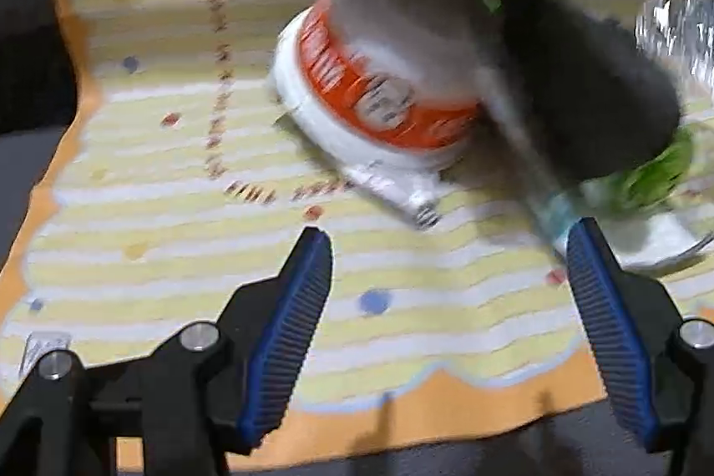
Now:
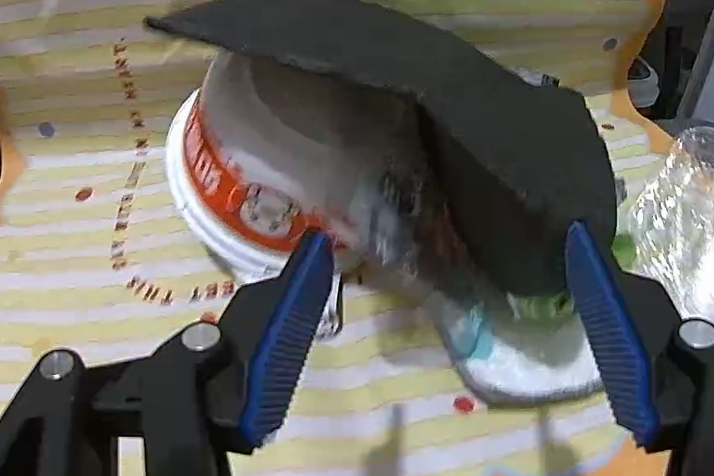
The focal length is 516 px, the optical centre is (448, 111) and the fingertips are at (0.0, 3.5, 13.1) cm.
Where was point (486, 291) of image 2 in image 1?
[570, 182]
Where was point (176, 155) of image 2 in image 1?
[288, 63]
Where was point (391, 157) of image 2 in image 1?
[489, 67]
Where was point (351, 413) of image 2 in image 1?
[454, 288]
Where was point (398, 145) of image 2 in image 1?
[496, 56]
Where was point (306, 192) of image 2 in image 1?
[425, 83]
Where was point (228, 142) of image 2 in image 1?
[356, 37]
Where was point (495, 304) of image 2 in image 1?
[579, 192]
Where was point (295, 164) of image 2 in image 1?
[417, 57]
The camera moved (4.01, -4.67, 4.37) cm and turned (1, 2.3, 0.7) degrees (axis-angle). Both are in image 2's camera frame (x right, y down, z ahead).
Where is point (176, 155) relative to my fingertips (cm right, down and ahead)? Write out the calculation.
Same point in image 1: (288, 63)
Lens distortion: too large to triangulate
Depth ≈ 25.3 cm
Right of the camera ≈ -14.8 cm
Down from the camera ≈ 2.4 cm
From the fingertips = (right, down, depth) - fingertips = (-14.8, 2.4, 25.3) - (0.0, 3.5, 13.1) = (-14.8, -1.1, 12.2) cm
Between the fingers? no
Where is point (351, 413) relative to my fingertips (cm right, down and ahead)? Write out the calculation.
Same point in image 1: (454, 288)
Lens distortion: too large to triangulate
Depth ≈ 20.7 cm
Right of the camera ≈ -4.5 cm
Down from the camera ≈ 14.0 cm
From the fingertips = (right, down, depth) - fingertips = (-4.5, 14.0, 20.7) - (0.0, 3.5, 13.1) = (-4.5, 10.5, 7.6) cm
Between the fingers? no
